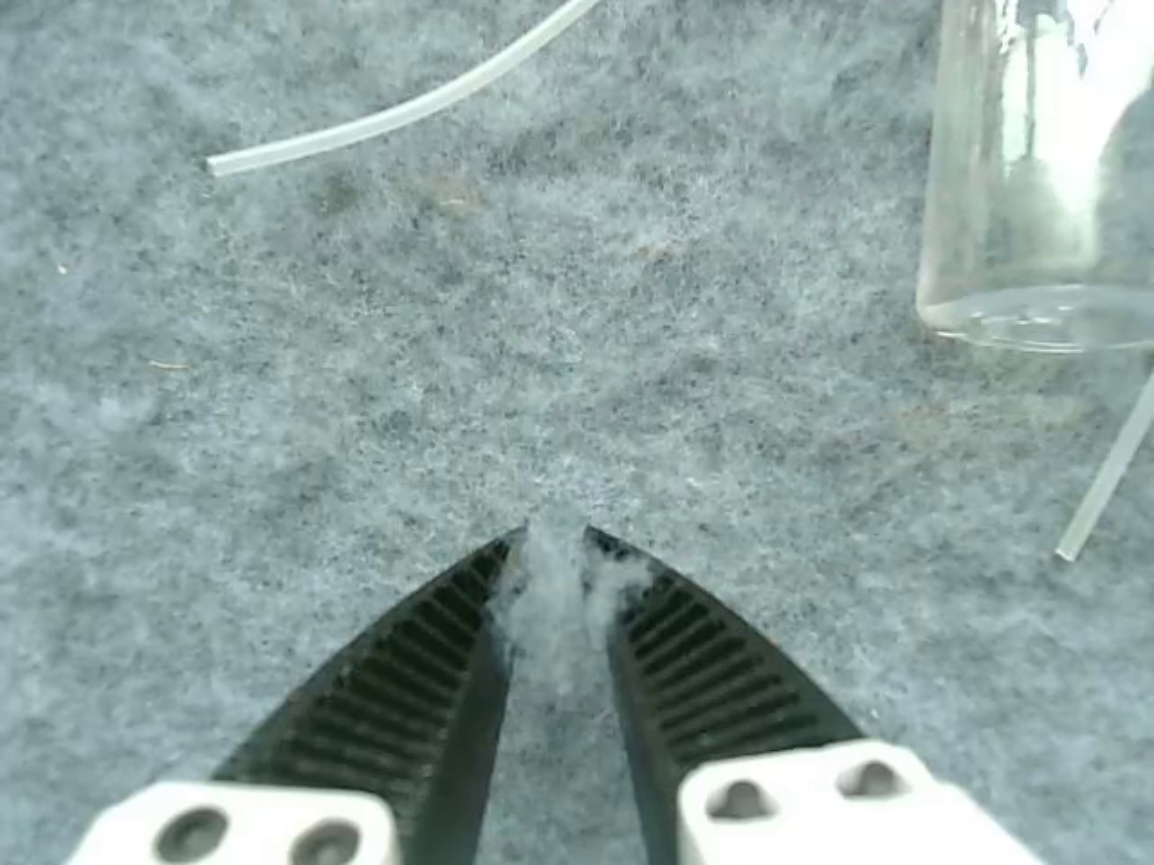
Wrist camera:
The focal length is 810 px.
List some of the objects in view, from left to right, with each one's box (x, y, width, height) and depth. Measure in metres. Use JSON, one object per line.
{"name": "clear glass vial", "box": [918, 0, 236, 351], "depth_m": 0.112}
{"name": "white plastic tube", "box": [1055, 375, 99, 187], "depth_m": 0.137}

